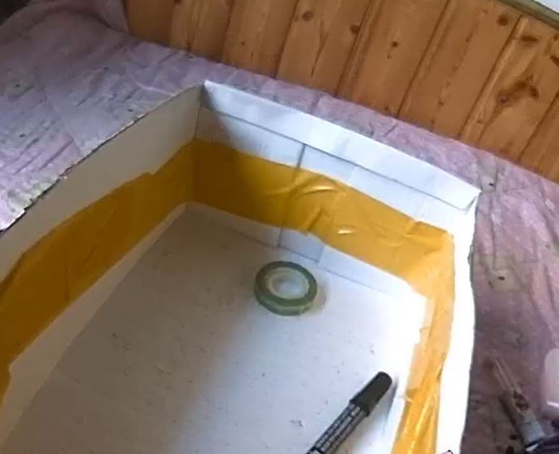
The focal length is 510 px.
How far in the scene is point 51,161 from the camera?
1.557 feet

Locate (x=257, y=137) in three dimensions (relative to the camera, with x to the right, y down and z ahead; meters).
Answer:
(-0.018, -0.067, 0.380)

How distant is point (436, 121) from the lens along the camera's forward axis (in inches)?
26.80

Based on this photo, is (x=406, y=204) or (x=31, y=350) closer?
(x=31, y=350)

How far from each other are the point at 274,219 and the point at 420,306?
136 mm

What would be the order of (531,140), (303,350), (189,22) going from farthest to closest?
(189,22) → (531,140) → (303,350)

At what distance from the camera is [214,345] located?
34.0 centimetres

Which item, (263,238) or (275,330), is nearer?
(275,330)

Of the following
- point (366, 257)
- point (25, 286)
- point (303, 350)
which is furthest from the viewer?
point (366, 257)

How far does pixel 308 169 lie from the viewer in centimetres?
38.0

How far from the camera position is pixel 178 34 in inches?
28.61

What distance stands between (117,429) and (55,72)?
0.513 m

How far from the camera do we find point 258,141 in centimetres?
38.1

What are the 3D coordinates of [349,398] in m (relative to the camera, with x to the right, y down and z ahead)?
(0.045, 0.113, 0.323)

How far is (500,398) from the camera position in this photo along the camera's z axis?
346 mm

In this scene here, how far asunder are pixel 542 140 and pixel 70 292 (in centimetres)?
61.4

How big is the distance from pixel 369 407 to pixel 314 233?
15.1 cm

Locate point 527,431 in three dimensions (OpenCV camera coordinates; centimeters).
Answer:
(17.7, 14.5, 31.5)

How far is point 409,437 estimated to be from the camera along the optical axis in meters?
0.251

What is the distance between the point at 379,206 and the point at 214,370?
0.166 metres

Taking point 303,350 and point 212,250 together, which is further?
point 212,250

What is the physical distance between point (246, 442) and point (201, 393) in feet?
0.142

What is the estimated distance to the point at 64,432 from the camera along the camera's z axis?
10.61 inches
